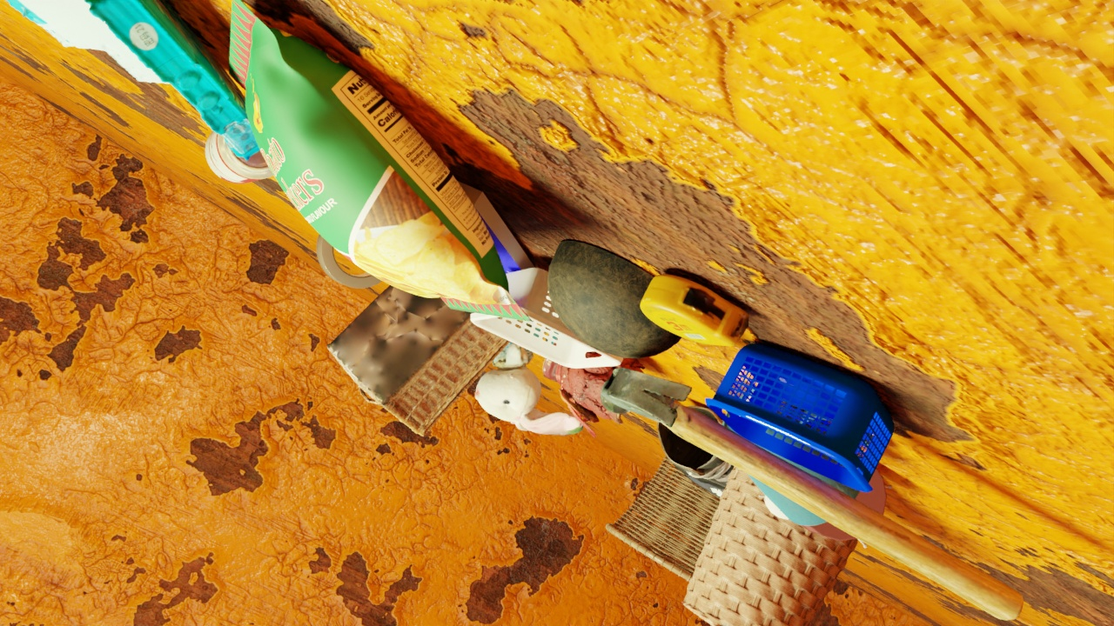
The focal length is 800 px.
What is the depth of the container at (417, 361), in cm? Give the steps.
Edges: (459, 311), (375, 403)
Real size ≈ 14.2 cm
Apparent size = √((459 − 375)² + (403 − 311)²) = 125 px
Distance from the camera = focal length × real size ÷ apparent size = 800 × 14.2 ÷ 125 = 90.9 cm
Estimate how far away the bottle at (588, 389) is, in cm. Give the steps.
Edges: (542, 368), (642, 368)
Real size ≈ 11.3 cm
Apparent size = 642 − 542 = 100 px
Distance from the camera = focal length × real size ÷ apparent size = 800 × 11.3 ÷ 100 = 90.4 cm
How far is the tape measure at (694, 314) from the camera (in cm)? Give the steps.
Edges: (645, 290), (742, 335)
Real size ≈ 7.2 cm
Apparent size = √((742 − 645)² + (335 − 290)²) = 107 px
Distance from the camera = focal length × real size ÷ apparent size = 800 × 7.2 ÷ 107 = 53.8 cm
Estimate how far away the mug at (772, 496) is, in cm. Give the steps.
Edges: (706, 399), (856, 498)
Real size ≈ 14.9 cm
Apparent size = √((856 − 706)² + (498 − 399)²) = 180 px
Distance from the camera = focal length × real size ÷ apparent size = 800 × 14.9 ÷ 180 = 66.2 cm
